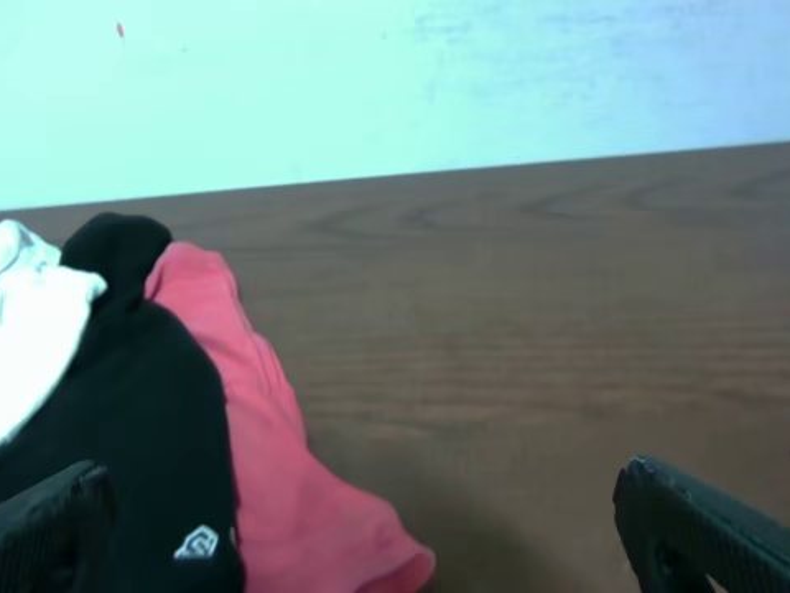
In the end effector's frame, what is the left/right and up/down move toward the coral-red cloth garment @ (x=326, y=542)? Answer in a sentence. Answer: It's 17 mm left and 131 mm down in the gripper's frame.
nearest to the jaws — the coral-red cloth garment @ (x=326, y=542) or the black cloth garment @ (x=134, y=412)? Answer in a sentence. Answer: The coral-red cloth garment is the nearer one.
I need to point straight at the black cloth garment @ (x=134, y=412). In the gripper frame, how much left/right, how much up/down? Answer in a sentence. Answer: The sideways and vertical offset from the gripper's axis to the black cloth garment @ (x=134, y=412) is 131 mm left and 119 mm down.
